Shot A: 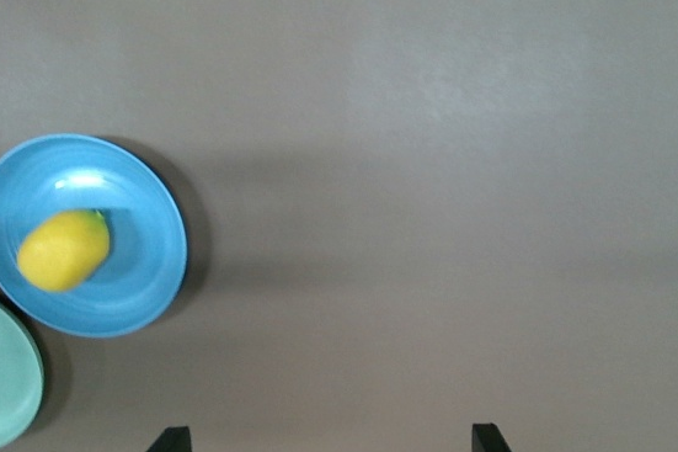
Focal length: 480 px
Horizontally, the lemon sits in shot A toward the left.
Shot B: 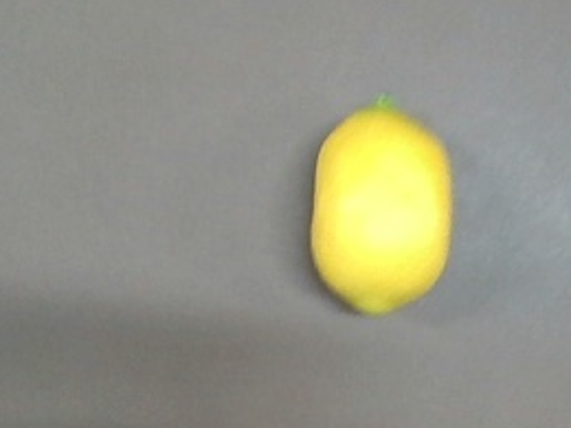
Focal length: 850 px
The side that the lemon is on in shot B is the right.
